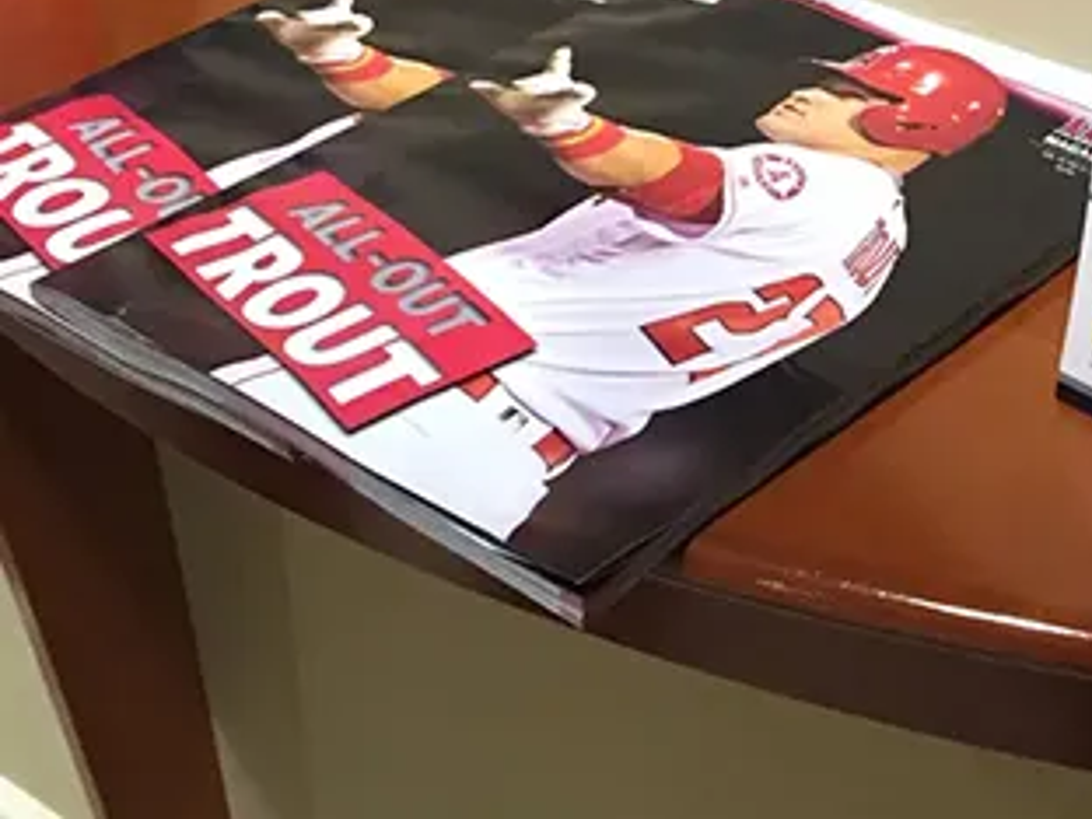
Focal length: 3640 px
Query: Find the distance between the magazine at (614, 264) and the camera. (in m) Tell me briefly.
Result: In camera coordinates, the magazine at (614, 264) has a depth of 1.189 m.
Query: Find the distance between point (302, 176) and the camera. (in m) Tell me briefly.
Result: In camera coordinates, point (302, 176) has a depth of 1.237 m.
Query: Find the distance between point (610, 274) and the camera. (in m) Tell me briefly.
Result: In camera coordinates, point (610, 274) has a depth of 1.183 m.
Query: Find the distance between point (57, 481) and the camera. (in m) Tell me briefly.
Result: In camera coordinates, point (57, 481) has a depth of 1.508 m.
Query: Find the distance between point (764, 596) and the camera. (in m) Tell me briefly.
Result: In camera coordinates, point (764, 596) has a depth of 1.077 m.
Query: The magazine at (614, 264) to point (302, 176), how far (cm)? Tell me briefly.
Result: The straight-line distance between the magazine at (614, 264) and point (302, 176) is 12.4 cm.
